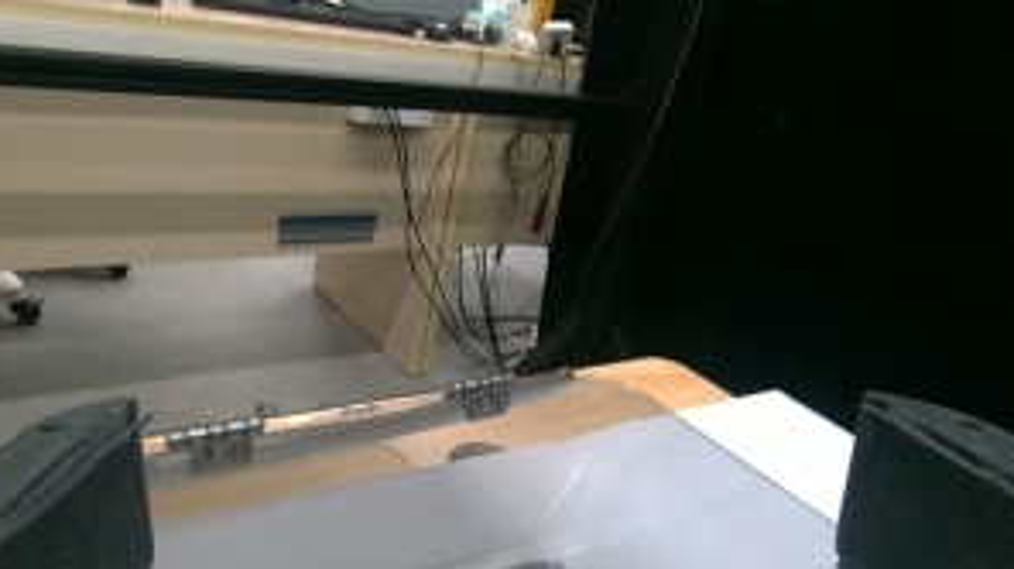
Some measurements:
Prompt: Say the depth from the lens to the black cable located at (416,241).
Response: Roughly 159.1cm.

